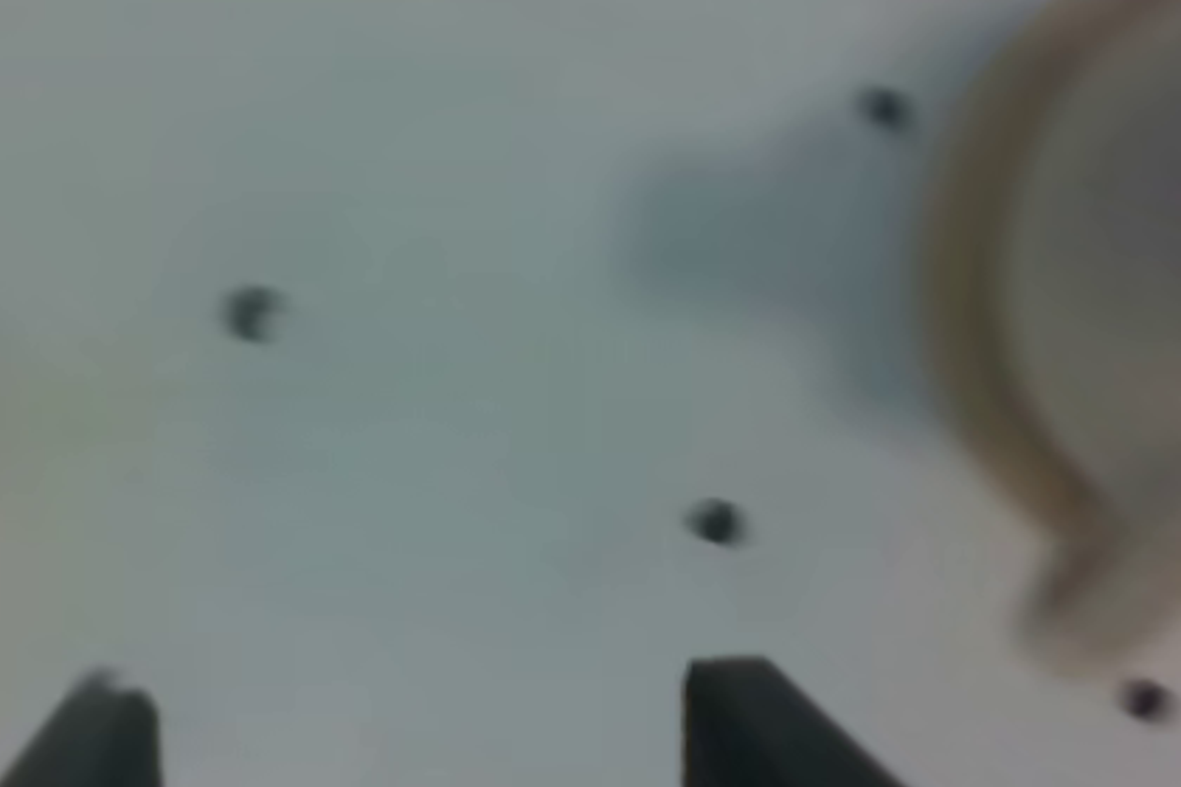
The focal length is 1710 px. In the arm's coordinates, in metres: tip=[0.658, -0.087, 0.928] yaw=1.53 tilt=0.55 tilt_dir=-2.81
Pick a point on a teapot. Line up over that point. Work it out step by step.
Teapot: pixel (1117, 290)
Spot straight below the gripper: (533, 609)
Gap right in the picture: about 0.079 m
Gap up in the picture: about 0.045 m
Picture right, in the arm's axes = (cos(yaw), sin(yaw)) = (cos(1.53), sin(1.53)) = (0.041, 0.999)
Picture up, in the arm's axes = (-sin(yaw), cos(yaw)) = (-0.999, 0.041)
Move = gap right * picture right + gap up * picture up = 0.079 * (0.041, 0.999) + 0.045 * (-0.999, 0.041) = (-0.042, 0.081) m
New position = tip + move = (0.658, -0.087) + (-0.042, 0.081) = (0.616, -0.006) m
Distance to move = sqrt((-0.042)^2 + 0.081^2) = 0.091 m
Lined up before moving (within 0.02 m)? 0.091 >= 0.02, so no
